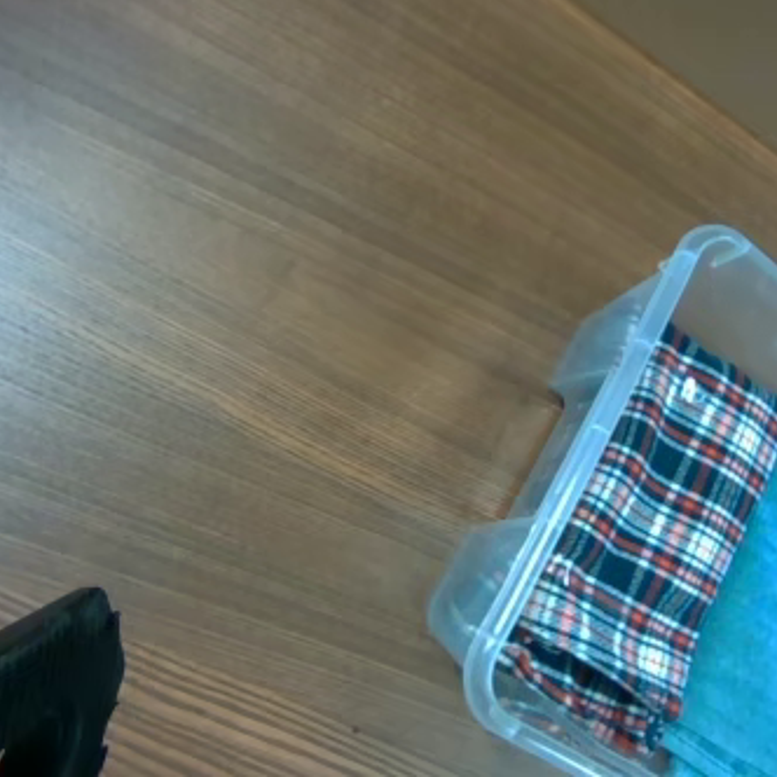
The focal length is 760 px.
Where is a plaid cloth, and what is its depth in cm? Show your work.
Position in the image: (602, 640)
Edges: (574, 717), (743, 378)
Size in the image = √((743 − 574)² + (717 − 378)²) = 379 px
Actual size ≈ 22.5 cm
Depth = focal length × actual size ÷ size in the image = 760 × 22.5 ÷ 379 = 45.1 cm
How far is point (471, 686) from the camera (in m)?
0.321
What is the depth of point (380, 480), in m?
0.451
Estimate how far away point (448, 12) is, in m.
0.518
